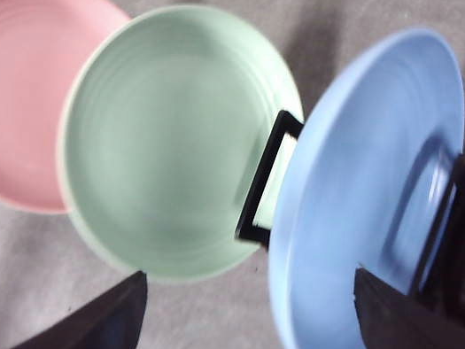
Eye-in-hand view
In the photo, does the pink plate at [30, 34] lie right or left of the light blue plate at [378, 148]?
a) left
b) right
a
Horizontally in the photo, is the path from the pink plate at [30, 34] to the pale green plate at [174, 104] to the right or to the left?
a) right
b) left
a
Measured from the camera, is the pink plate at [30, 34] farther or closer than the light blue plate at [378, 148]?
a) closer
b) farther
b
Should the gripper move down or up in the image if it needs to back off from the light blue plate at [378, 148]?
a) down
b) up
a
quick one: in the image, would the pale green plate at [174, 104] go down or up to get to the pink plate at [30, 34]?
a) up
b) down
a
